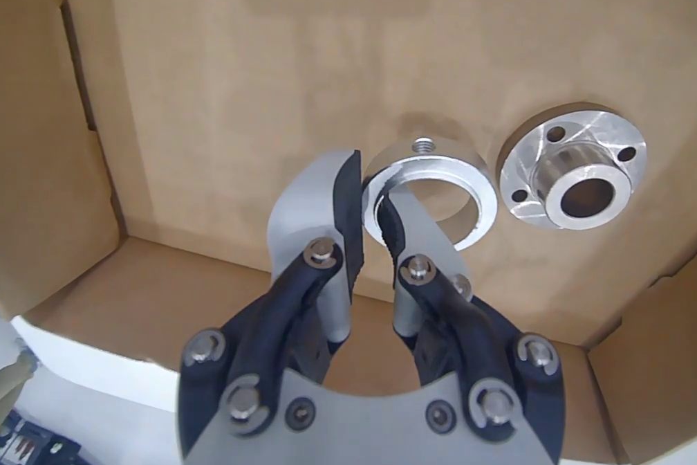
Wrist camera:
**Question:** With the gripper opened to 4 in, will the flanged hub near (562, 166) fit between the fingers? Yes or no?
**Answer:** yes

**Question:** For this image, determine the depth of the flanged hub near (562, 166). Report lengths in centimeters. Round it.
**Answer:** 12

